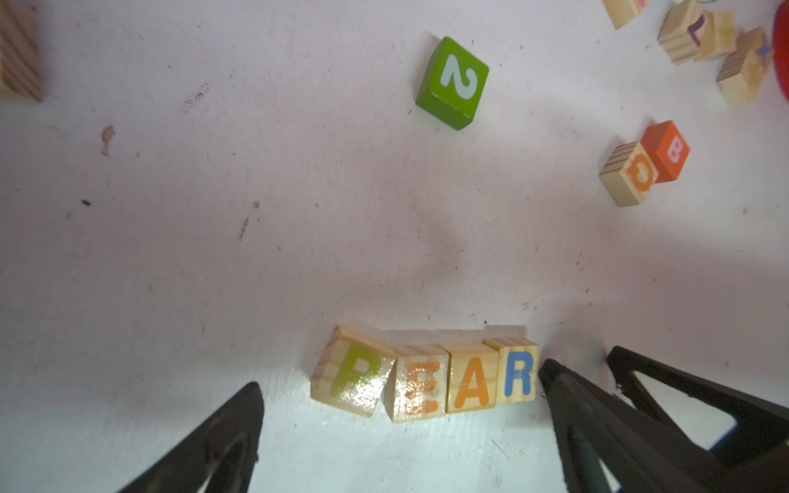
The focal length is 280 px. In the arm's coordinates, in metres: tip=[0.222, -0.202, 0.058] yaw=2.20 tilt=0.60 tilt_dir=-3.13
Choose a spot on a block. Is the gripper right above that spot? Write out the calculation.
Block: pixel (357, 362)
Where the gripper would land: (367, 359)
Offset right in the picture ≈ -0.004 m
Offset up in the picture ≈ -0.001 m
Picture right, in the arm's axes = (cos(yaw), sin(yaw)) = (cos(2.20), sin(2.20)) = (-0.589, 0.808)
Picture up, in the arm's axes = (-sin(yaw), cos(yaw)) = (-0.808, -0.589)
Move = offset right × picture right + offset up × picture up = -0.004 × (-0.589, 0.808) + (-0.001) × (-0.808, -0.589) = (0.003, -0.003) m
Goal = tip + move = (0.222, -0.202) + (0.003, -0.003) = (0.225, -0.205) m
Length of the move = √(0.003² + (-0.003)²) = 0.004 m
Lined up (within 0.02 m)? 0.004 < 0.02, so yes
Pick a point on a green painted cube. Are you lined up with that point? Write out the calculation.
Green painted cube: pixel (450, 93)
Where the gripper would land: (367, 359)
Offset right in the picture ≈ 0.042 m
Offset up in the picture ≈ 0.120 m
Picture right, in the arm's axes = (cos(yaw), sin(yaw)) = (cos(2.20), sin(2.20)) = (-0.589, 0.808)
Picture up, in the arm's axes = (-sin(yaw), cos(yaw)) = (-0.808, -0.589)
Move = offset right × picture right + offset up × picture up = 0.042 × (-0.589, 0.808) + 0.120 × (-0.808, -0.589) = (-0.122, -0.037) m
Goal = tip + move = (0.222, -0.202) + (-0.122, -0.037) = (0.100, -0.239) m
Length of the move = √((-0.122)² + (-0.037)²) = 0.127 m
Lined up (within 0.02 m)? 0.127 ≥ 0.02, so no
